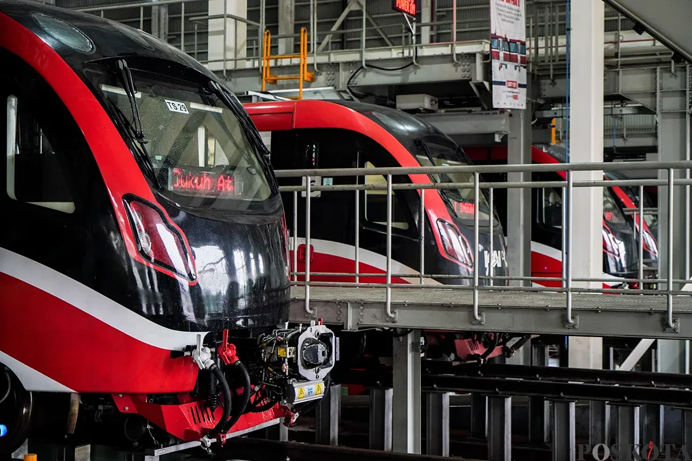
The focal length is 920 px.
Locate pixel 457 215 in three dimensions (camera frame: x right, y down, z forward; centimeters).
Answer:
(116, -16, 955)

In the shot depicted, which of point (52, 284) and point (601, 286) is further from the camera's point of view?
point (601, 286)

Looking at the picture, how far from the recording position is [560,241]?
13.4 m

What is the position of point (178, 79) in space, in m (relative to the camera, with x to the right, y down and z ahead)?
(-1.10, -0.99, 6.05)

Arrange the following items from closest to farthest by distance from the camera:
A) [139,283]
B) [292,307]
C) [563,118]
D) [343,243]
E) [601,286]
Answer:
[139,283]
[292,307]
[343,243]
[601,286]
[563,118]

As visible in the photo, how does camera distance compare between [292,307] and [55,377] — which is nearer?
[55,377]

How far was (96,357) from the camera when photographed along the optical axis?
17.0 feet

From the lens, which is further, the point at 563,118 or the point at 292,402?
the point at 563,118

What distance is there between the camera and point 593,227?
1055 centimetres

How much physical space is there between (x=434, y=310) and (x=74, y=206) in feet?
9.36

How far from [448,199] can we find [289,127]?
6.03 ft

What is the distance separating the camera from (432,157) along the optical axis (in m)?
9.86

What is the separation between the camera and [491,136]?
1326 cm

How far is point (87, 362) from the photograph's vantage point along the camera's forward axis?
5184 mm

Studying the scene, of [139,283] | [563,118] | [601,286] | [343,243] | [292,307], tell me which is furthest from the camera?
[563,118]

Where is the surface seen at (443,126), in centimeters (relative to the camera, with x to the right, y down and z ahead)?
(133, -142, 1258)

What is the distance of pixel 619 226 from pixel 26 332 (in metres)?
11.5

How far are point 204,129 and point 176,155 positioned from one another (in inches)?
17.2

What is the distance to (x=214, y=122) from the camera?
6.24m

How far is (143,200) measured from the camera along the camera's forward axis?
5.26 meters

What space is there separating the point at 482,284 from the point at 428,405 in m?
1.48

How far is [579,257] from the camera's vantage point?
10.5 meters

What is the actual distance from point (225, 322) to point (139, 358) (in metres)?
0.58
